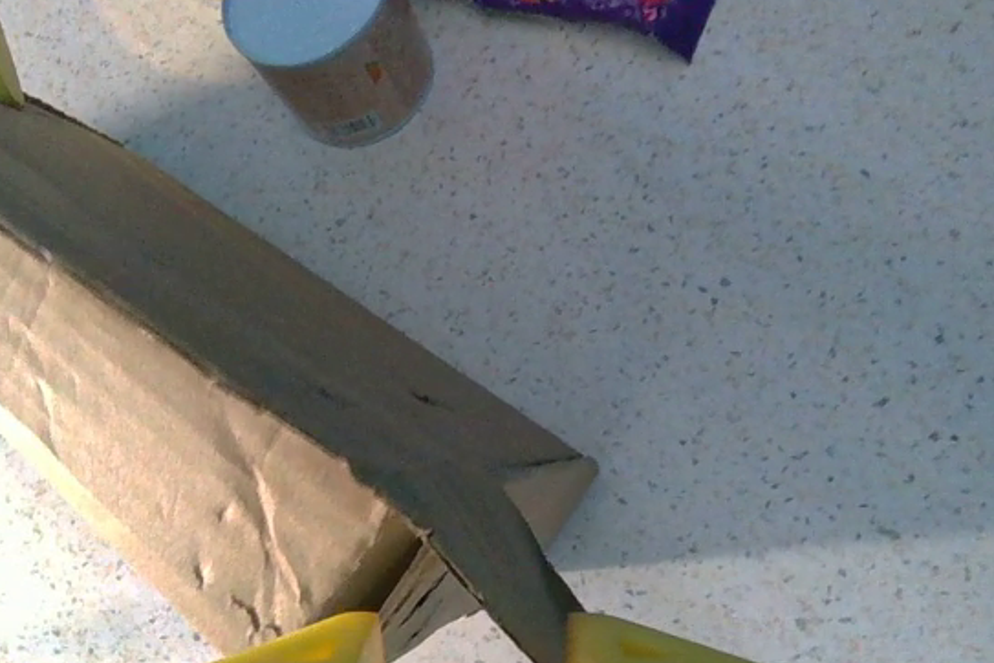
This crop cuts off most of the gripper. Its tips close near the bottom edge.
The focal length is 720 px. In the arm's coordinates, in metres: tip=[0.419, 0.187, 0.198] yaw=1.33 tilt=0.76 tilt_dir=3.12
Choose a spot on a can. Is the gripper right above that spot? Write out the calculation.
Can: at (323, 37)
Where the gripper would land: (572, 608)
Error right in the picture ≈ -0.084 m
Error up in the picture ≈ 0.218 m
Picture right, in the arm's axes = (cos(yaw), sin(yaw)) = (cos(1.33), sin(1.33)) = (0.238, 0.971)
Picture up, in the arm's axes = (-sin(yaw), cos(yaw)) = (-0.971, 0.238)
Move = error right * picture right + error up * picture up = -0.084 * (0.238, 0.971) + 0.218 * (-0.971, 0.238) = (-0.232, -0.030) m
New position = tip + move = (0.419, 0.187) + (-0.232, -0.030) = (0.187, 0.157) m
Distance to move = sqrt((-0.232)^2 + (-0.030)^2) = 0.234 m
Lined up (within 0.02 m)? 0.234 >= 0.02, so no
